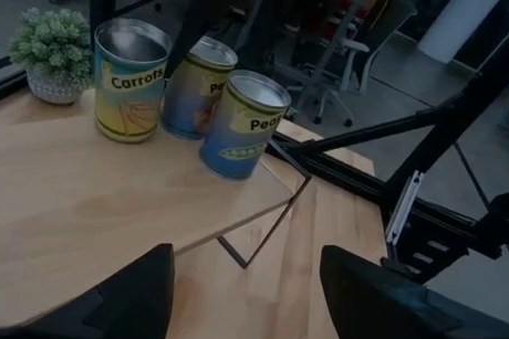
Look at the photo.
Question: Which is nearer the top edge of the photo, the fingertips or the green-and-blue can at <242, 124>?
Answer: the green-and-blue can at <242, 124>

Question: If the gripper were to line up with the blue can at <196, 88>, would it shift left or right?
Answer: left

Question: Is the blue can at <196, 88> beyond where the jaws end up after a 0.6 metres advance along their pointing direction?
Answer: no

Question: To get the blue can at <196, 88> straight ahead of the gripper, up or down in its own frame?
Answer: up

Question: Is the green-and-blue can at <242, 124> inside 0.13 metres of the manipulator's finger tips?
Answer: no

